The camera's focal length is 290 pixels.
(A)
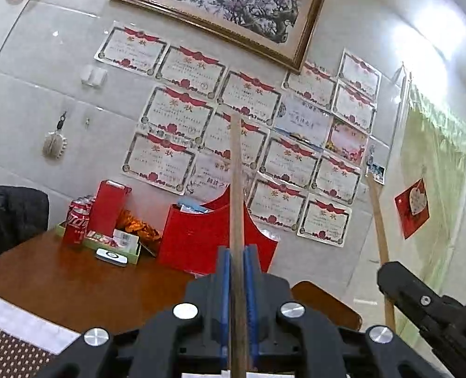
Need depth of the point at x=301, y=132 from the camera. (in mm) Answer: 1269 mm
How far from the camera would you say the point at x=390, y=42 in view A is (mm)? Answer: 1396 mm
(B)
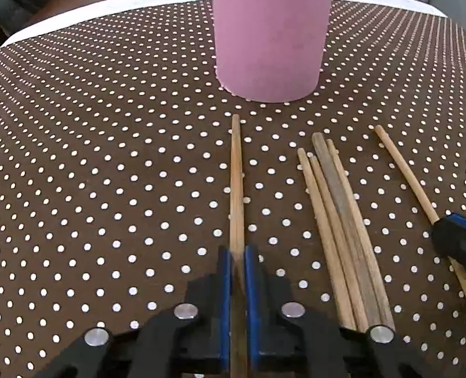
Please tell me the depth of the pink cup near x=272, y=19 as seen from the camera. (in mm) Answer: 128 mm
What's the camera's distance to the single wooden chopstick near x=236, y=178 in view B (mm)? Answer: 147 mm
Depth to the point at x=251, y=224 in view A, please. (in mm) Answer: 1005 mm
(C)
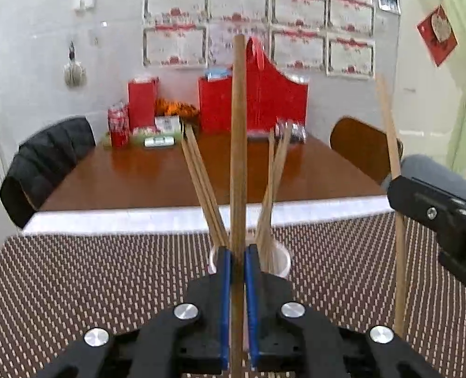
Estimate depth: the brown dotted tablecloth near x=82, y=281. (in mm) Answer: 359 mm
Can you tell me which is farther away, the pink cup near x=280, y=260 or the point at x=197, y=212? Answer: the point at x=197, y=212
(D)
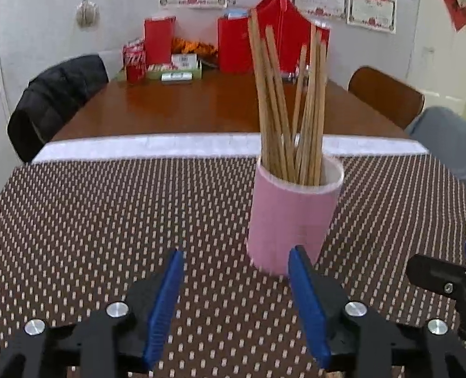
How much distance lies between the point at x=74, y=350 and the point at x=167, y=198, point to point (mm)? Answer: 312 mm
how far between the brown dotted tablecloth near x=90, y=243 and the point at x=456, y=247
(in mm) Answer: 471 mm
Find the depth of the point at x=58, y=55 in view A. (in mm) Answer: 979 mm
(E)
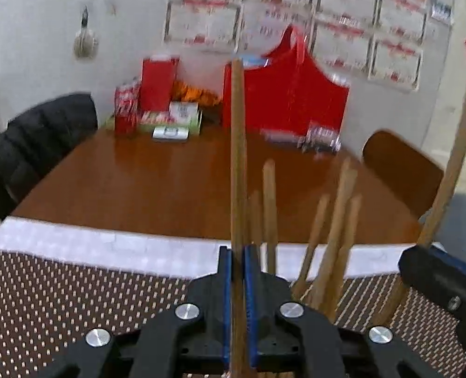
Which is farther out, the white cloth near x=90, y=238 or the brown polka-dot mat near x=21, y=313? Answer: the white cloth
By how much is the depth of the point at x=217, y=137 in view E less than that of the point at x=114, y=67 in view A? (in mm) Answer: 228 mm
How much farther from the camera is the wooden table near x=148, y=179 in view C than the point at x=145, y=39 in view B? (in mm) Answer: 429 mm
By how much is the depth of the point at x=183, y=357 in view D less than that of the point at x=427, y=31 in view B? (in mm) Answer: 86 mm
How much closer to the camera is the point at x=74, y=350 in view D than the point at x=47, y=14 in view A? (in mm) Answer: 877 mm
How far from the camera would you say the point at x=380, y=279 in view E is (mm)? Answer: 384 mm
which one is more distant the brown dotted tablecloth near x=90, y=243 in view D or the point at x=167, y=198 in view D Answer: the point at x=167, y=198 in view D
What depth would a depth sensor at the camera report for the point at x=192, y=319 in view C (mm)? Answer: 74 mm
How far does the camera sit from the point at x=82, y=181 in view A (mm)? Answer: 1049 mm
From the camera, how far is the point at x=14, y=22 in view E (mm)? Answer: 784 mm
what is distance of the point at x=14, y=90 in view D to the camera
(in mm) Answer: 1028 mm
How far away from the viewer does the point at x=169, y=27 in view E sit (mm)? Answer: 898 mm
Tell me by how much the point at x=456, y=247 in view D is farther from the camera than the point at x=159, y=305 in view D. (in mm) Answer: 223 mm
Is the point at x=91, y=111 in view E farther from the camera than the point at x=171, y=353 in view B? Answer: yes
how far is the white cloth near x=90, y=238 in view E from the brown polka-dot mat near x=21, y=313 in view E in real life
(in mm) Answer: 161 mm
